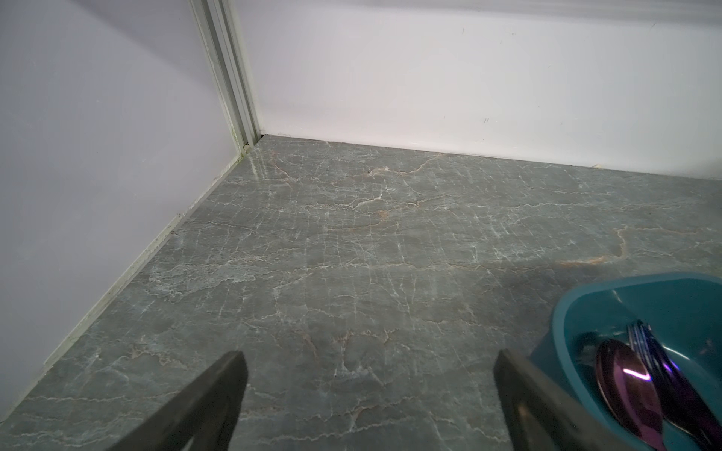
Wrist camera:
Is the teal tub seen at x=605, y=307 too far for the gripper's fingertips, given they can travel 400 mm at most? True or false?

False

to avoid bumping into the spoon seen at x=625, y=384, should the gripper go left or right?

Left

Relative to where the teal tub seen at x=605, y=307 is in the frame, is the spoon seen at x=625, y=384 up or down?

Down

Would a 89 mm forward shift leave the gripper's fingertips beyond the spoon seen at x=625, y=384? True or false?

True

